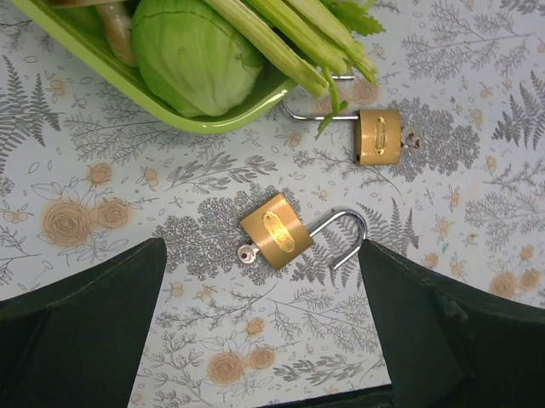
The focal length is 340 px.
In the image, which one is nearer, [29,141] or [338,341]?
[29,141]

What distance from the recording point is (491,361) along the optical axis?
0.06 metres

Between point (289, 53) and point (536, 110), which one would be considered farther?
point (536, 110)

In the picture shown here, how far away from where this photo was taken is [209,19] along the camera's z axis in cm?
21.2

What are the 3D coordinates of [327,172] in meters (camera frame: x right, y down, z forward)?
(0.065, -0.037, 0.350)

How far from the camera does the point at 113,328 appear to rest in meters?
0.10

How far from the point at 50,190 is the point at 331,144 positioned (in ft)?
0.89

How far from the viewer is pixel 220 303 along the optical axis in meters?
0.35

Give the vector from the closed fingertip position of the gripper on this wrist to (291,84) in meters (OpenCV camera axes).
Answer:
(0.021, -0.109, 0.099)

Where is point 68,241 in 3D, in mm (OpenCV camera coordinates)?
(-185, 33, 310)

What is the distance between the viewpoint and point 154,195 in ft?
1.05

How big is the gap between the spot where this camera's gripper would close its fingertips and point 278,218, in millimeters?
182

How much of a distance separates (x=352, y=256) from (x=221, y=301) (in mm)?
149

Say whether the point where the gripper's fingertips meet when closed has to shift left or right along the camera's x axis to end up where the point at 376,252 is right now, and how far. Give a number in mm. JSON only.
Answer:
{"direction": "right", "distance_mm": 45}

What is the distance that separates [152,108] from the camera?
0.23 meters

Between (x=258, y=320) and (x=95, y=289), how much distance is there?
0.29 metres

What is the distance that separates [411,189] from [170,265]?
273 millimetres

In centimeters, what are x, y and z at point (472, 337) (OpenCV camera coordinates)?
(4.4, 2.8, 7.0)

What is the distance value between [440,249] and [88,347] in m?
0.40

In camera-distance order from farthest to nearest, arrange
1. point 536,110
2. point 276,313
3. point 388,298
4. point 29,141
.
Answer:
point 536,110, point 276,313, point 29,141, point 388,298

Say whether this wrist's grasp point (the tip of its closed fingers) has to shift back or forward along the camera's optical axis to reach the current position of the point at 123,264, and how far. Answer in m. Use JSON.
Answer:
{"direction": "back", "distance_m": 0.040}

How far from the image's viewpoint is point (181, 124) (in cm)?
23.9

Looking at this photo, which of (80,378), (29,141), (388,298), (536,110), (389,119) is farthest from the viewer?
(536,110)

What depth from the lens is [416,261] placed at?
389 millimetres

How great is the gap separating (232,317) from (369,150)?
224 mm

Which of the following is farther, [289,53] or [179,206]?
[179,206]

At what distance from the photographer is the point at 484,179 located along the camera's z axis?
39.1 centimetres
